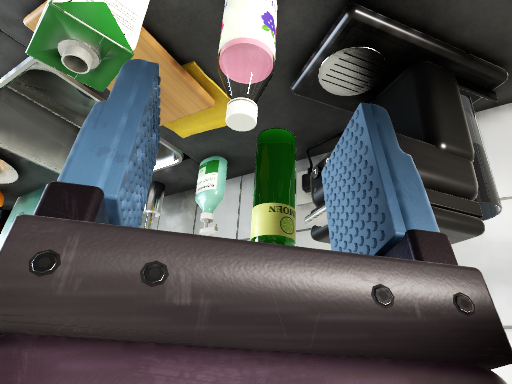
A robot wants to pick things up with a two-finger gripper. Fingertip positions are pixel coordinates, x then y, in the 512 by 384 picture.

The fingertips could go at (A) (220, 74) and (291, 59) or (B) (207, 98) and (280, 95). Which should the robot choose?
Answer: B

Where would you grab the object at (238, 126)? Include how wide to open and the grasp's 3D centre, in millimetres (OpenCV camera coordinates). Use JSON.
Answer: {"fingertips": [[218, 96], [268, 101]], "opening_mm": 54, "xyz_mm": [-13, -98, 377]}

